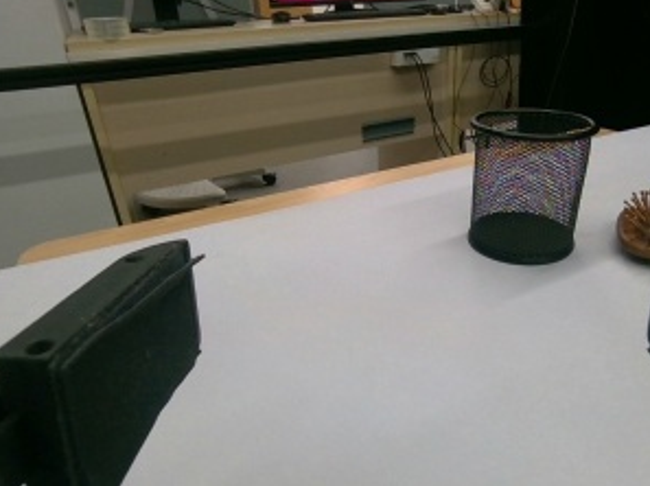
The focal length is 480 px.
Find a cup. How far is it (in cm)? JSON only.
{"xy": [532, 143], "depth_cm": 31.4}
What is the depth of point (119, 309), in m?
0.069
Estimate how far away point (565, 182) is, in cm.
33.2
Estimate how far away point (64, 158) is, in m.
1.243
